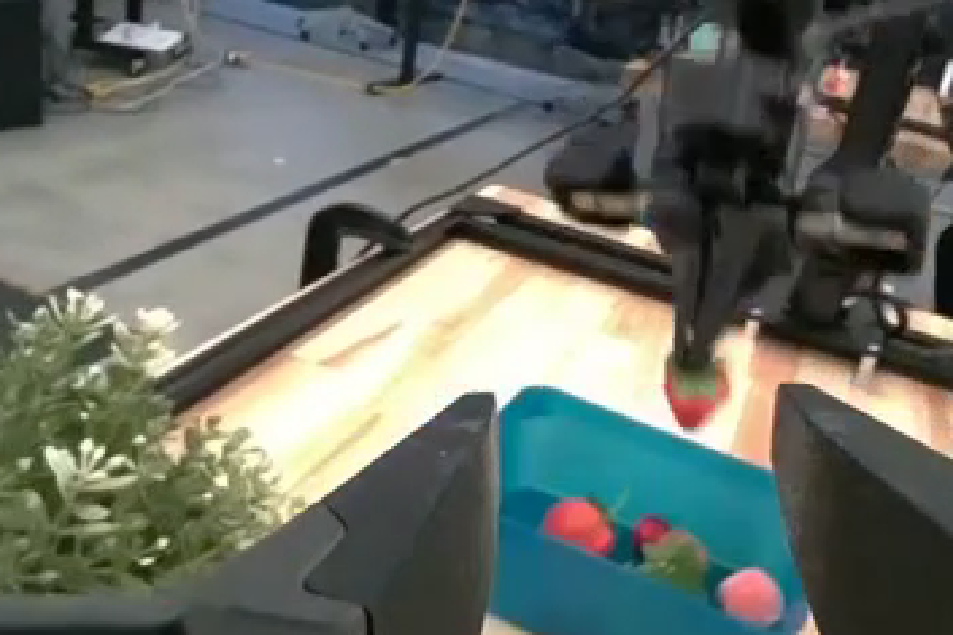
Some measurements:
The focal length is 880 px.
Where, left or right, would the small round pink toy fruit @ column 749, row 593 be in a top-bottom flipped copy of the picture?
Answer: right
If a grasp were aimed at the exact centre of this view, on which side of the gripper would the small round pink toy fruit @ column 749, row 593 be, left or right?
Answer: right
